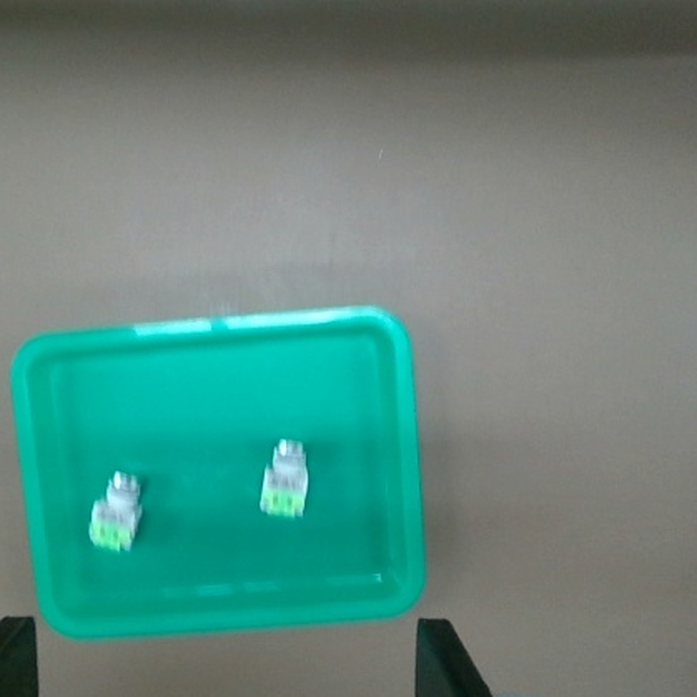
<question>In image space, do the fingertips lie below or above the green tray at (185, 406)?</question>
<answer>below</answer>
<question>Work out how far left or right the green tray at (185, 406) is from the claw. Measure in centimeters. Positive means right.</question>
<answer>-6.4</answer>
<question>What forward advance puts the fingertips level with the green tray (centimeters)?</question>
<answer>40.2</answer>
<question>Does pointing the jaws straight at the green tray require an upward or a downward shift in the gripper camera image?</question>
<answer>up</answer>
